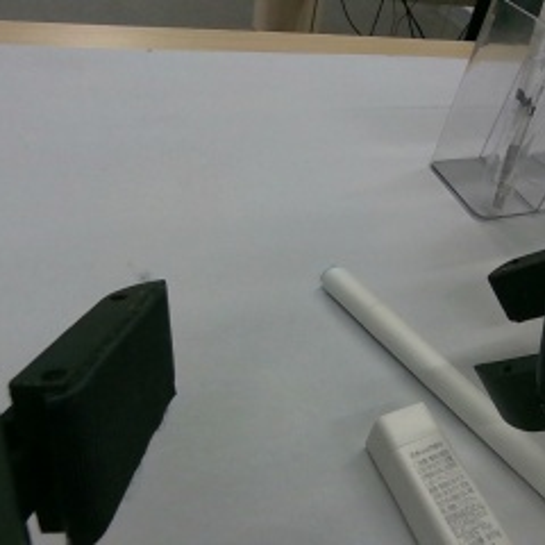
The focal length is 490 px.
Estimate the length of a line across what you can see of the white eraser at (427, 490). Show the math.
True span ≈ 2.3 cm
Opposite edges: (400, 507), (462, 470)
Span in the image = sqrt((462 - 400)^2 + (507 - 470)^2) = 72 px
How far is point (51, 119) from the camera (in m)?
0.274
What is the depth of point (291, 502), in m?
0.153
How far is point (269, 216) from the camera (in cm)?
24.8
